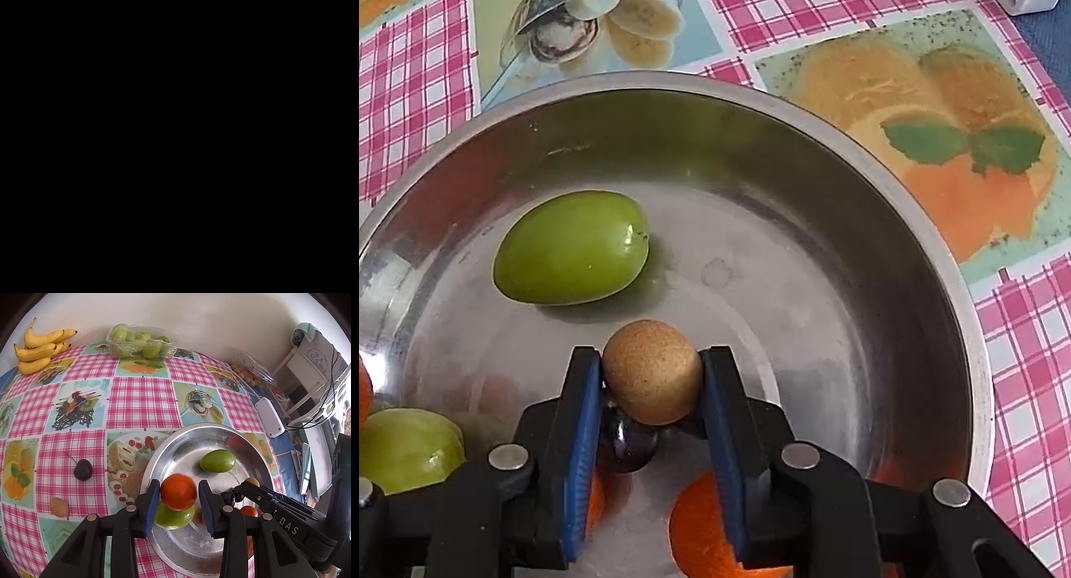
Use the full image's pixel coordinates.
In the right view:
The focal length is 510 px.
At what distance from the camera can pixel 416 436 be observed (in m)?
0.143

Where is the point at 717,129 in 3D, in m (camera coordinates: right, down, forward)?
(0.002, -0.053, 0.164)

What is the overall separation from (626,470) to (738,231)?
0.291ft

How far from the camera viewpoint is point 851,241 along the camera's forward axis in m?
0.159

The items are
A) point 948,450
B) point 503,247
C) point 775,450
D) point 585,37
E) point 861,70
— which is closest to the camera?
point 775,450

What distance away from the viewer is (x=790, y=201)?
0.168 meters

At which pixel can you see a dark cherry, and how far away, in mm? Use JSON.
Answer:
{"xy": [624, 445], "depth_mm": 142}

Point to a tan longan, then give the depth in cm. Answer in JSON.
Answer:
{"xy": [653, 381], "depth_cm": 11.2}

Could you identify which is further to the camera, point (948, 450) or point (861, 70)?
point (861, 70)

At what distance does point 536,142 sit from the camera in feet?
0.569

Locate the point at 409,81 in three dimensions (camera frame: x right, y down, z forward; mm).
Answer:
(-163, -110, 218)

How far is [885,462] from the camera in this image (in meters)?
0.151

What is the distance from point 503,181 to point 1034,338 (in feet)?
0.682

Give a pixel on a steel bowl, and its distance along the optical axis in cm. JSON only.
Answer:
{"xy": [913, 227], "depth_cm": 13.9}

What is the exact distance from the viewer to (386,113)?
21.5cm

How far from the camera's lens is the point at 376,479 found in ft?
0.444

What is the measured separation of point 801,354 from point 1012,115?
0.133 metres

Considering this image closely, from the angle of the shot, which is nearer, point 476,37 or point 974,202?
point 974,202

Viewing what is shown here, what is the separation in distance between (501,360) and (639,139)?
9.8 centimetres

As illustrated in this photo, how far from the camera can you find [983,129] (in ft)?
0.580
